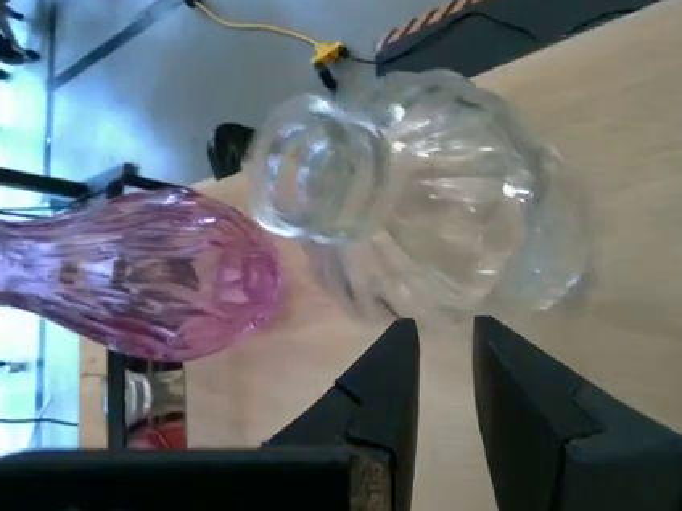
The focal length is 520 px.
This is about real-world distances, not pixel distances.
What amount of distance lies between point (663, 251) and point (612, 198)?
19 mm

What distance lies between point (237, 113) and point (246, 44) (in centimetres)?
24.4

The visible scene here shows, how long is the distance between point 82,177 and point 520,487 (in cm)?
270.3

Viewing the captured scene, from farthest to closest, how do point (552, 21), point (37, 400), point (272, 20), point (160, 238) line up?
point (37, 400) → point (272, 20) → point (552, 21) → point (160, 238)

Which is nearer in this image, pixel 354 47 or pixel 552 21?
pixel 552 21

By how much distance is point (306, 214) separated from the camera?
123 millimetres

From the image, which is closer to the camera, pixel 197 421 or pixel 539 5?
pixel 197 421

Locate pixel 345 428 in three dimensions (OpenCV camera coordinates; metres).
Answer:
(0.001, 0.020, 0.062)

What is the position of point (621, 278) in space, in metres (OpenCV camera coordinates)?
(0.074, 0.006, 0.131)

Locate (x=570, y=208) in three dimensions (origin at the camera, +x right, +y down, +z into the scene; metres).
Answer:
(0.065, -0.013, 0.141)

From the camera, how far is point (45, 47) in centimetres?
287.1

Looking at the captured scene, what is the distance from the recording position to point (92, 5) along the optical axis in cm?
258.5

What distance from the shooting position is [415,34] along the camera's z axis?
1.369 m

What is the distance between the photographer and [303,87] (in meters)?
1.623

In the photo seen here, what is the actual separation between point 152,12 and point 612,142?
97.48 inches

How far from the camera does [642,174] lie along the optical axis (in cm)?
13.0

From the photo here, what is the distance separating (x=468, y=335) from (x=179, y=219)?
10.0 centimetres

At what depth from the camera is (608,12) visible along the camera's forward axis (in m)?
1.043

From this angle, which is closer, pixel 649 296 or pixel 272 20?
pixel 649 296

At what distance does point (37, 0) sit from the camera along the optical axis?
288.3 cm

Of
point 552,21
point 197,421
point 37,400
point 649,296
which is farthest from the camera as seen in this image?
point 37,400

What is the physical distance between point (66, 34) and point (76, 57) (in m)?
0.192

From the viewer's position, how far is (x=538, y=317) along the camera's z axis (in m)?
0.144
